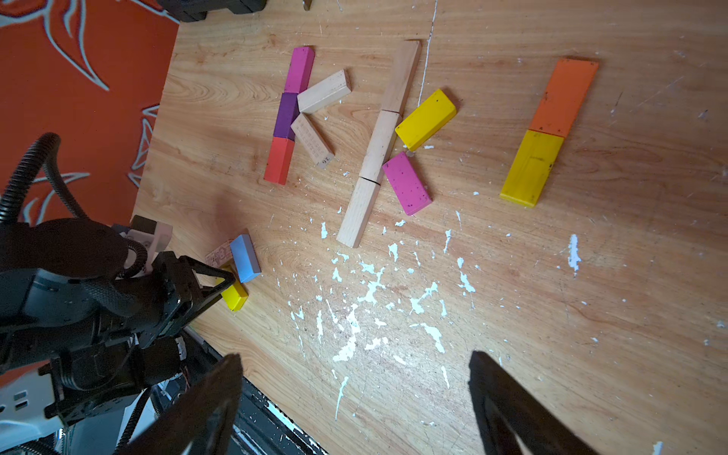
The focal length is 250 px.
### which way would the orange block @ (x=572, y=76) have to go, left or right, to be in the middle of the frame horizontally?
Left

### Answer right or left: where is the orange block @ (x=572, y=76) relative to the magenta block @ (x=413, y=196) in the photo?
Right

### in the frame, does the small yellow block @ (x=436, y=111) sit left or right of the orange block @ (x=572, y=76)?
Left

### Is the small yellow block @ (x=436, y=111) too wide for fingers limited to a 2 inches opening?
No

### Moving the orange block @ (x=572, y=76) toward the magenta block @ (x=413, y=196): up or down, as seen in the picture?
Down

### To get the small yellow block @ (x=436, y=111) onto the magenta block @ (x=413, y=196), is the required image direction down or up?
Down

